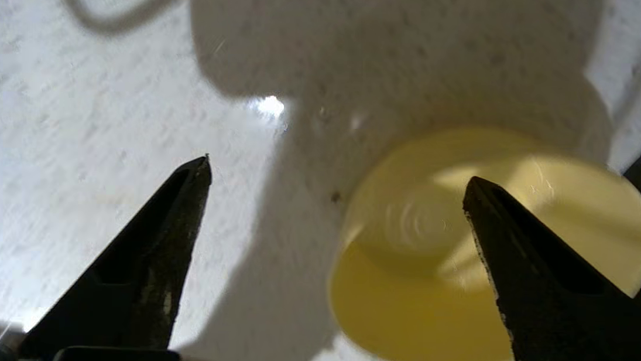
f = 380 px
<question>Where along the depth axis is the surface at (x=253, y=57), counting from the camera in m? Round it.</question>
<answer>approx. 0.17 m</answer>
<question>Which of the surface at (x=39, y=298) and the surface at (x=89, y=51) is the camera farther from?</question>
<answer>the surface at (x=39, y=298)</answer>
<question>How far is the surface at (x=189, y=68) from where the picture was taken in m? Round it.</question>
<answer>approx. 0.17 m</answer>
